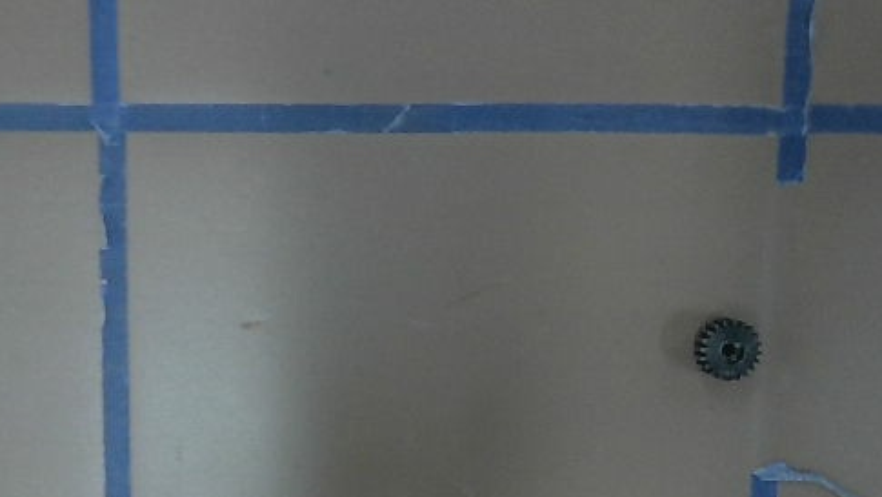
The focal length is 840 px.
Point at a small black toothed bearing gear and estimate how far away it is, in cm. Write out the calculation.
Location: (728, 350)
Endpoints: (695, 348), (761, 348)
Size in the image = 761 - 695 = 66 px
True size: about 2.3 cm
Distance from the camera = focal length * true size / size in the image = 840 * 2.3 / 66 = 29.3 cm
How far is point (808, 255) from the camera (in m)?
0.301
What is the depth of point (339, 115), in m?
0.298
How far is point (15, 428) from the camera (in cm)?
31.6
